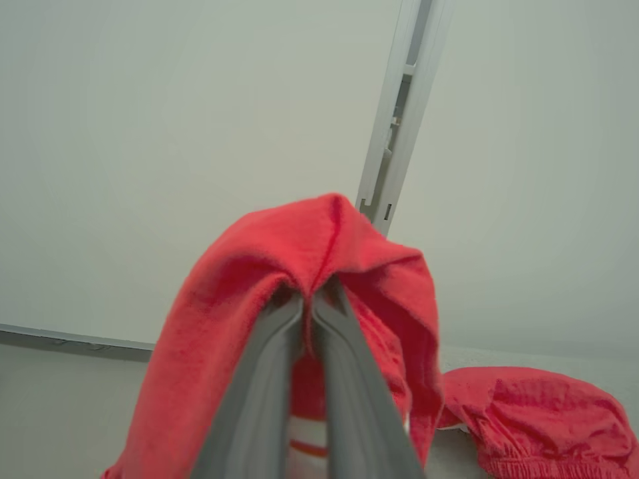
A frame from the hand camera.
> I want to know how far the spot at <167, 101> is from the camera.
about 56.9 cm
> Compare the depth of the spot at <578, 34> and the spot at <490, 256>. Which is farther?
the spot at <490, 256>
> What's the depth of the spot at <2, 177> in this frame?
about 58.2 cm
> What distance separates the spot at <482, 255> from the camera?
about 75.1 cm
